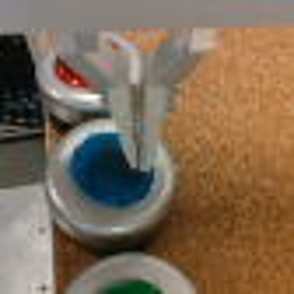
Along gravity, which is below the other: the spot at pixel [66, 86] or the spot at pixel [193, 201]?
It's the spot at pixel [193, 201].
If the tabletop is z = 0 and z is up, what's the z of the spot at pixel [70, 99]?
It's 1.4 inches up.
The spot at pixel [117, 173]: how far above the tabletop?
Its height is 1.9 inches.
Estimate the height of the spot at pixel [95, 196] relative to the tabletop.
Its height is 1.7 inches.
